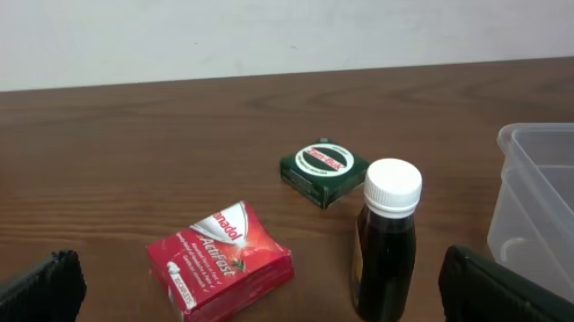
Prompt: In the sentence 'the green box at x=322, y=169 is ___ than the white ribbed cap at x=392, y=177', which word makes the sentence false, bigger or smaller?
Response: smaller

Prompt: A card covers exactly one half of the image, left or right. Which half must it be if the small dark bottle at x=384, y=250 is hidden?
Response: right

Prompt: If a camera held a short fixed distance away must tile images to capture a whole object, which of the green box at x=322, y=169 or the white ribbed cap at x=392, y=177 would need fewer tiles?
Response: the white ribbed cap

